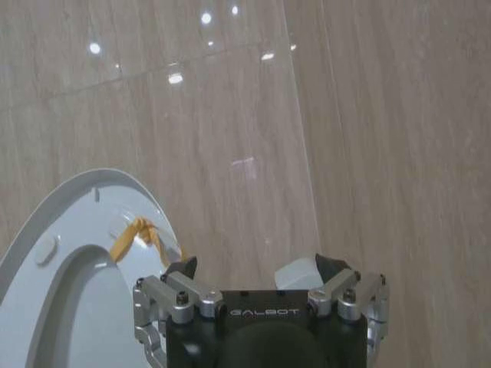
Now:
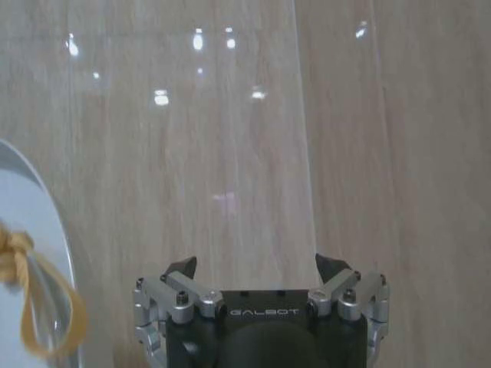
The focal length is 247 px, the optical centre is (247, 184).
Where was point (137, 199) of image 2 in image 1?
[184, 186]
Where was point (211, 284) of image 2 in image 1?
[240, 237]
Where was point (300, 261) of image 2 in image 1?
[301, 212]
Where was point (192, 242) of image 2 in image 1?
[224, 210]
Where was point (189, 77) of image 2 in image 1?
[210, 90]
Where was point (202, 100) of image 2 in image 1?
[221, 106]
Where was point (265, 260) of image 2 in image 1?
[276, 215]
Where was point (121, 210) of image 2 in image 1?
[174, 195]
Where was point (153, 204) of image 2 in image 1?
[195, 187]
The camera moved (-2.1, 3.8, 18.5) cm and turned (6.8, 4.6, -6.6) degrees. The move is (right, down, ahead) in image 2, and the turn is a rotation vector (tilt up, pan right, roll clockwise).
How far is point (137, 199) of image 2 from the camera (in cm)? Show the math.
In image 1: (184, 186)
Lens distortion: small
Corrected for the turn = (184, 186) rotated by (-6.8, -4.6, 6.6) degrees = (160, 207)
Disparity in x = 160 - 137 = 23 px
Pixels from centre = 160 - 247 = -87 px
Depth = (focal length * move right - pixels from centre * move ahead) / disparity = (247 * (-2.1) - (-87) * 18.5) / 23 = (-518.7 - (-1609.5)) / 23 = 1090.8 / 23 = 47.4 cm
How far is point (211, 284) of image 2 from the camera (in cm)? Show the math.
In image 1: (240, 237)
Lens distortion: small, but non-square pixels can throw off triangulation
Depth by eye ≈ 45.2 cm
